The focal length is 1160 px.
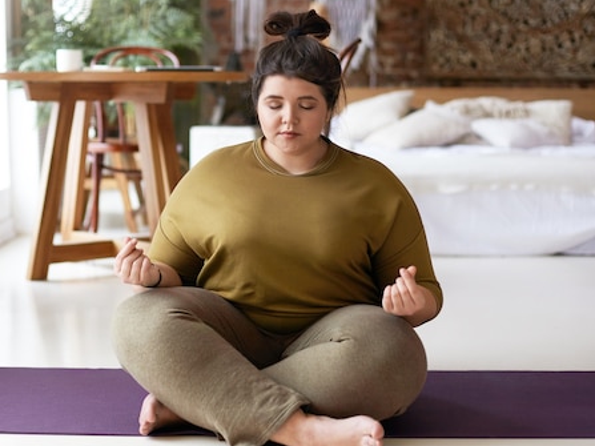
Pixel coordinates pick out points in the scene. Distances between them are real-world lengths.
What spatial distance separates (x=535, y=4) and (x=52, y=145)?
3.88m

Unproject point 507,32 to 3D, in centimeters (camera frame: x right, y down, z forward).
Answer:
(129, -117, 715)

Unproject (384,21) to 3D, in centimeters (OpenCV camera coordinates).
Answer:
(53, -124, 717)

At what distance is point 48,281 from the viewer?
4.21 meters

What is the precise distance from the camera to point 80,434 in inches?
92.6

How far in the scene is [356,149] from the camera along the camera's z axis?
18.2 feet

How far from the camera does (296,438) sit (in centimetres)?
222

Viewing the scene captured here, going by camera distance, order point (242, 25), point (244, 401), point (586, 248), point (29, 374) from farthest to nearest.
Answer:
point (242, 25) > point (586, 248) > point (29, 374) > point (244, 401)

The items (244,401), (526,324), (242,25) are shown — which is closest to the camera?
(244,401)

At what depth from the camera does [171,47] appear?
258 inches

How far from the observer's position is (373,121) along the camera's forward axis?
6.03 m

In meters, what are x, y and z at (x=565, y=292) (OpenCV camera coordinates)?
(0.94, 0.24, 4.11)

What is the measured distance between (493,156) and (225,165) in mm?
2807

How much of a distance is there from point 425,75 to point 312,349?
16.7 feet

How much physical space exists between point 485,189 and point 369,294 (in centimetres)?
252

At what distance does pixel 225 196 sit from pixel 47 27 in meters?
3.56

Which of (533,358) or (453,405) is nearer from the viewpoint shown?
(453,405)

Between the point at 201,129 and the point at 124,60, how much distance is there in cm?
99

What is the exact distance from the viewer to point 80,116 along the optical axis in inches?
176

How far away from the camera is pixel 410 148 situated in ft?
18.4

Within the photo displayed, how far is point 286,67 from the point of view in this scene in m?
2.37

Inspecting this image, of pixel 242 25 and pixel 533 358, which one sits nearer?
pixel 533 358
